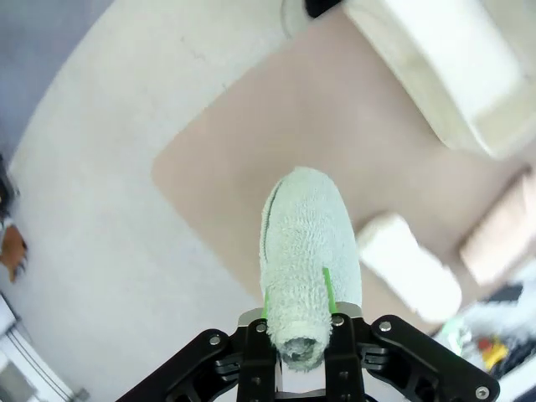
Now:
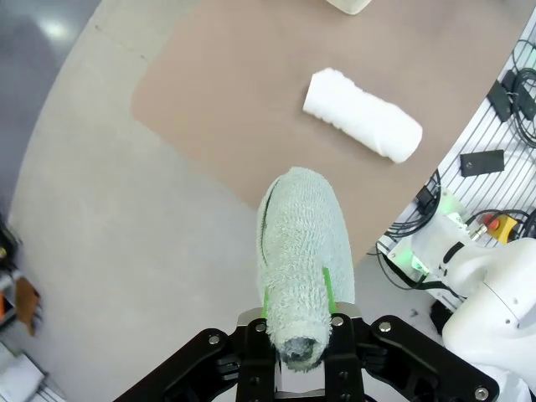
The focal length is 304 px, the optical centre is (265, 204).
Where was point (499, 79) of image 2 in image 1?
out of view
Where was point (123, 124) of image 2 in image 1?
[145, 107]
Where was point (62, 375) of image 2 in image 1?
[34, 324]
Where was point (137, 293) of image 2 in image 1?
[124, 276]
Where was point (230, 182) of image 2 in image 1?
[249, 284]
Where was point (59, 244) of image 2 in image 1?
[56, 206]
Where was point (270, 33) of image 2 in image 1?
[343, 135]
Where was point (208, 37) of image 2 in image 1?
[264, 114]
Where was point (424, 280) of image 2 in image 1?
hidden
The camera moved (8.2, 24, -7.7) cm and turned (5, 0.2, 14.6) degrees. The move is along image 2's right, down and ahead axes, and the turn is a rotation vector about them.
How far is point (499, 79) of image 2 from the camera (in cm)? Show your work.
In image 1: out of view, so can't triangulate
Estimated depth ≈ 60.0 cm
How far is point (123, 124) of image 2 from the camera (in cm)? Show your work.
In image 1: (145, 107)
Lens distortion: too large to triangulate
Estimated depth ≈ 148.7 cm
